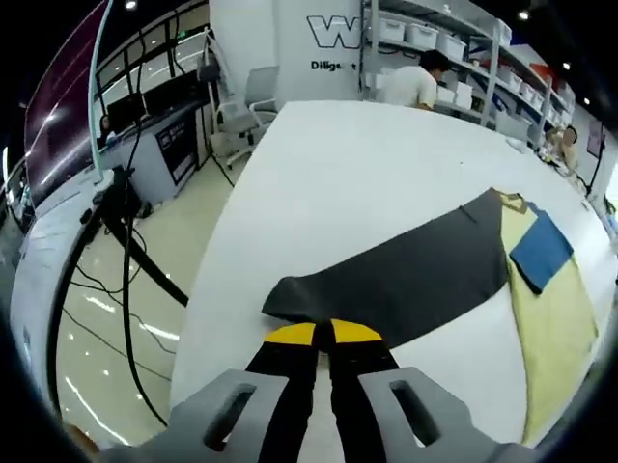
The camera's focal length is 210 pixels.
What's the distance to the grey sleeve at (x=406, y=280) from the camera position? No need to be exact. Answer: 192 mm
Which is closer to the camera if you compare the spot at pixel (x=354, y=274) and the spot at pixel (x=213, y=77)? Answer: the spot at pixel (x=354, y=274)
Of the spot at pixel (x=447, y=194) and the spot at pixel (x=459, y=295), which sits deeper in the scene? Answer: the spot at pixel (x=447, y=194)
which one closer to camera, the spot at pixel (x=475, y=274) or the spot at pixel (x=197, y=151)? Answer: the spot at pixel (x=475, y=274)
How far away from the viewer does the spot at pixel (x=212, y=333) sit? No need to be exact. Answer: 162 mm
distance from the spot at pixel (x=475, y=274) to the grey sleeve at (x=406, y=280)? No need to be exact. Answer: 100 mm
